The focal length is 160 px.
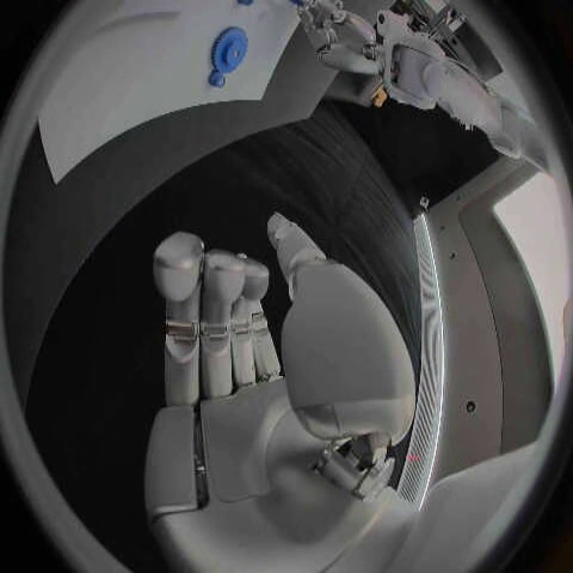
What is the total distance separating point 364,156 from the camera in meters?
1.715

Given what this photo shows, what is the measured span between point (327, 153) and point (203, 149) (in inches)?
50.07

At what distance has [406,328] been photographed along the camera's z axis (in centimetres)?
118.1

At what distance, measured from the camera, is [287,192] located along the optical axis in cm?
80.2

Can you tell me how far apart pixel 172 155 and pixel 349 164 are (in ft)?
5.355

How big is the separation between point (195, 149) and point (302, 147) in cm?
102.6

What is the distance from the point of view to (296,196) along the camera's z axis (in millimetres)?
834

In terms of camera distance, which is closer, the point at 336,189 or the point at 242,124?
the point at 242,124

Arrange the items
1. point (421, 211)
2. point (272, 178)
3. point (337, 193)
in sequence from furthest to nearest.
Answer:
point (421, 211) → point (337, 193) → point (272, 178)

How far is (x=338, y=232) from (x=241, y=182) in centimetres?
61.2

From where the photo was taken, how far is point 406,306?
1.271 meters

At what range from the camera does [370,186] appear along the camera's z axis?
1483mm

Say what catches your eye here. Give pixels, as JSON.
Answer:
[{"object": "board", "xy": [133, 108]}]

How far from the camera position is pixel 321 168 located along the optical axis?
41.18 inches

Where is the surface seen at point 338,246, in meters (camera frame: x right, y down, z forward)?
(0.332, -0.187, 0.910)

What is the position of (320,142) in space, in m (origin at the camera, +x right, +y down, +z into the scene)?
(0.333, -0.999, 1.173)

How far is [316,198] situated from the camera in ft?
3.019

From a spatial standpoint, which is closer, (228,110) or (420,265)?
(228,110)
